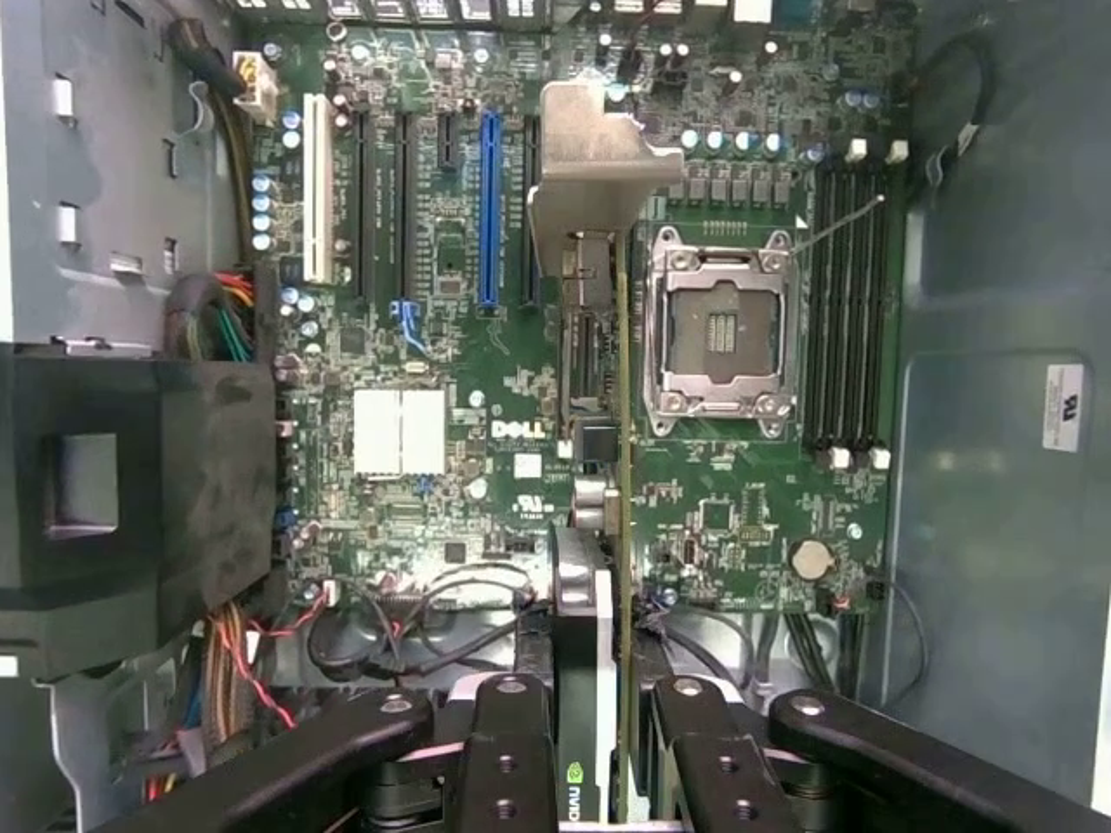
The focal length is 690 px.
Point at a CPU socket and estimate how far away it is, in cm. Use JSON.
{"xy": [719, 304], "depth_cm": 33.7}
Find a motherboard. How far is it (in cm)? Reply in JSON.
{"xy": [453, 426], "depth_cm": 34.0}
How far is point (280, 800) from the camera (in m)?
0.08
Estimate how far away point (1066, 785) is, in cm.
22.1
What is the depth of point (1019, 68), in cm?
25.9
